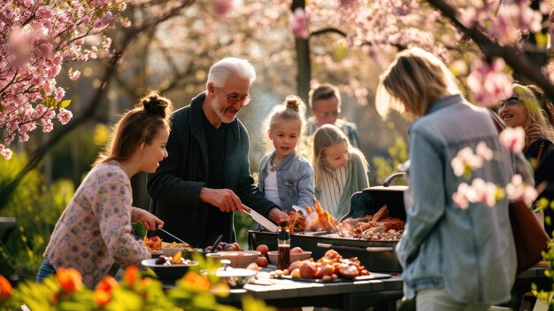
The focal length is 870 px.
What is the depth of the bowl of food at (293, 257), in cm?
499.2
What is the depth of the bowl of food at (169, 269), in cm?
420.7
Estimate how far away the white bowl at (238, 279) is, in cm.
412.9
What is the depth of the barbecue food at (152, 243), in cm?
495.3
